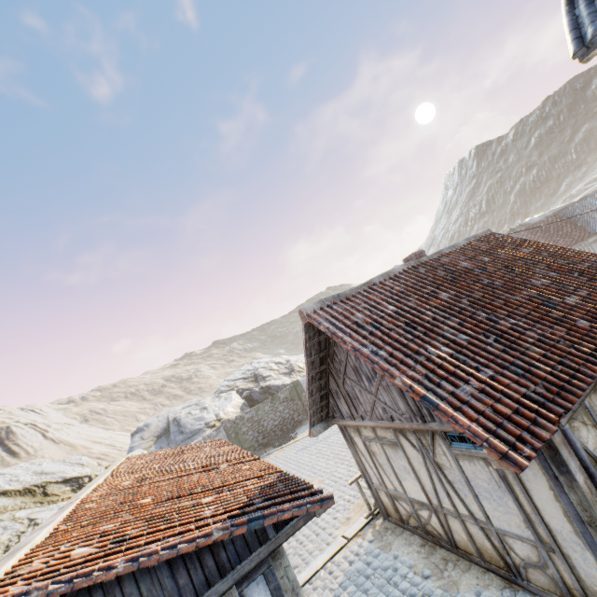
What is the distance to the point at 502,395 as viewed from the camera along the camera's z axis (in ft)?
14.0

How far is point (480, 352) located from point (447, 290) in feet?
7.00

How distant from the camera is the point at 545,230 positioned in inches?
1030

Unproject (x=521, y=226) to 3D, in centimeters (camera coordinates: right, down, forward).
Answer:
(3244, -1050, 4334)

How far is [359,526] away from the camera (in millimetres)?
8578

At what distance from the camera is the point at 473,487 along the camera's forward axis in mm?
5316

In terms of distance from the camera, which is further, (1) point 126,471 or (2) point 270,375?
(2) point 270,375

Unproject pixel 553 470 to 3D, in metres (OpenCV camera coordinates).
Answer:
(3.42, 2.30, 4.00)

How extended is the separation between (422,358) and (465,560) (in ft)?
15.3

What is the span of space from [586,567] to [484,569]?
7.41 ft

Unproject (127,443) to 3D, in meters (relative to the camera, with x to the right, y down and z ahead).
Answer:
(-24.85, 21.06, 43.34)

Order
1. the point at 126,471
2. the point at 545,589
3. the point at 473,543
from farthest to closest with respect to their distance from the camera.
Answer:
the point at 126,471 → the point at 473,543 → the point at 545,589

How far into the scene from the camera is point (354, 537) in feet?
27.3

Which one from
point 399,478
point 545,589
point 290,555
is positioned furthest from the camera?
point 290,555

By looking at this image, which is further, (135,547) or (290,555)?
(290,555)

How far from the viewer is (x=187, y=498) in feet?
18.7

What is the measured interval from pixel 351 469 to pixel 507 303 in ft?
31.2

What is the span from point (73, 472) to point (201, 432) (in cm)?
772

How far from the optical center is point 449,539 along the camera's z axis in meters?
6.33

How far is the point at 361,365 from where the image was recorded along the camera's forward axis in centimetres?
647

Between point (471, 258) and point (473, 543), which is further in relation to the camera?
point (471, 258)

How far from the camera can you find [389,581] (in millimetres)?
6480

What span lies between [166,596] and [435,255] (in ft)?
29.2
